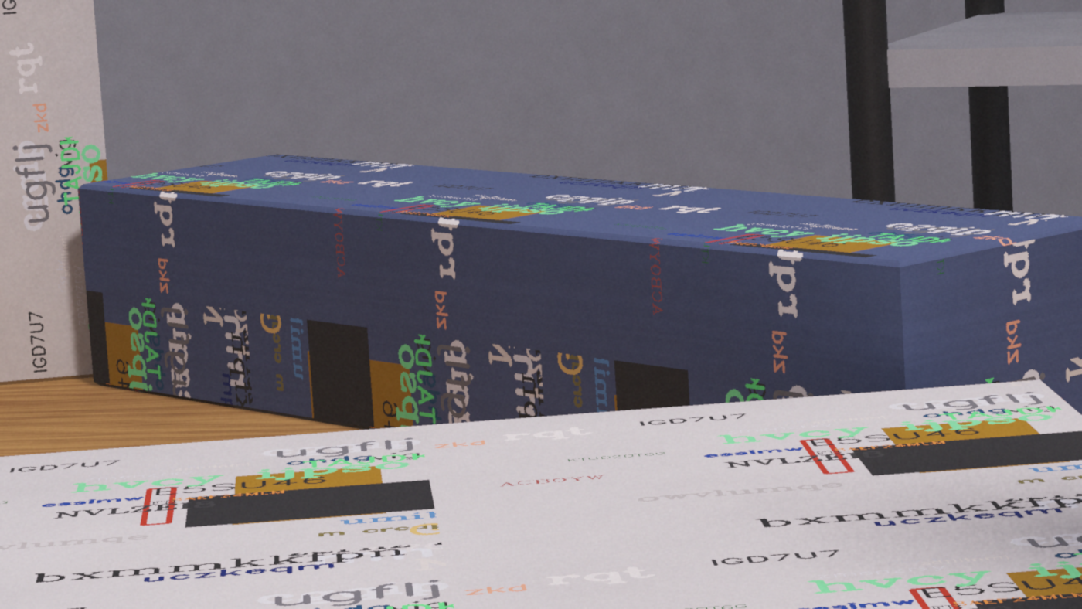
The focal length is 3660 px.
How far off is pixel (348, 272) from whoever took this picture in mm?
Approximately 626 millimetres.
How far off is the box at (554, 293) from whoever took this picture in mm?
Approximately 586 millimetres.
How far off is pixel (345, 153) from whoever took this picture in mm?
Approximately 3938 millimetres.
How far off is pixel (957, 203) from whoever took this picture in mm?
Approximately 4203 millimetres.
